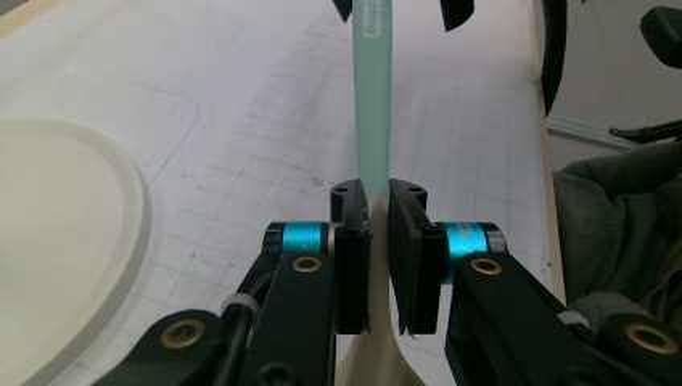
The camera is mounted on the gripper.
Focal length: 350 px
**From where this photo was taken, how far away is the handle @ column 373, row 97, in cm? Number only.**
10.0

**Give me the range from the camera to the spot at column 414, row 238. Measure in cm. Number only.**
7.5

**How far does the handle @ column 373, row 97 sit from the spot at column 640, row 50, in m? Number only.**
2.098

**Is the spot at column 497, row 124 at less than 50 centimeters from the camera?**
yes

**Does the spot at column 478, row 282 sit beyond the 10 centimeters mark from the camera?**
no

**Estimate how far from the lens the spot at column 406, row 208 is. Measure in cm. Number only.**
8.5

